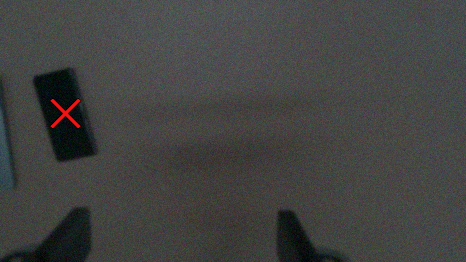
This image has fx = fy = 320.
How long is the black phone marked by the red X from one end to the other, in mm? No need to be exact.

~160 mm

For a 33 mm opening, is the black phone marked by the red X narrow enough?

no

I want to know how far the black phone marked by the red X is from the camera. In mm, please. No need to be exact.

~557 mm

